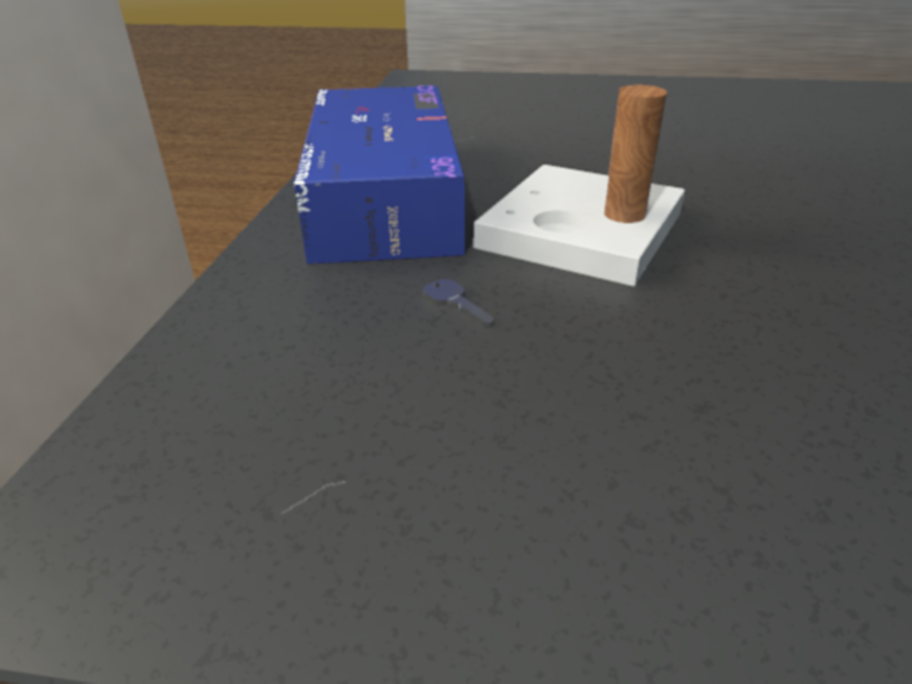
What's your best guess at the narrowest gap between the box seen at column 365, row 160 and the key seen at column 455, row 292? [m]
0.03
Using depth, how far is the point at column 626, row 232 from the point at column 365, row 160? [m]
0.14
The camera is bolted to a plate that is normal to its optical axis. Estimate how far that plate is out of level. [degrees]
55
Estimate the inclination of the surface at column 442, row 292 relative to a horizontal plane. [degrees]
2
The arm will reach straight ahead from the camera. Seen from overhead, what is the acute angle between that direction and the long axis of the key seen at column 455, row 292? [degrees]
37
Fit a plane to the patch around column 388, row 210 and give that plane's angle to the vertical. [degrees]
0
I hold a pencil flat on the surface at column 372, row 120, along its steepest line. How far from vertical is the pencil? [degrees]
90
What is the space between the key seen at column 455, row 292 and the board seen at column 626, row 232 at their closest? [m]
0.04
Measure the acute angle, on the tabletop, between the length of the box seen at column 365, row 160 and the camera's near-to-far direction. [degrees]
5
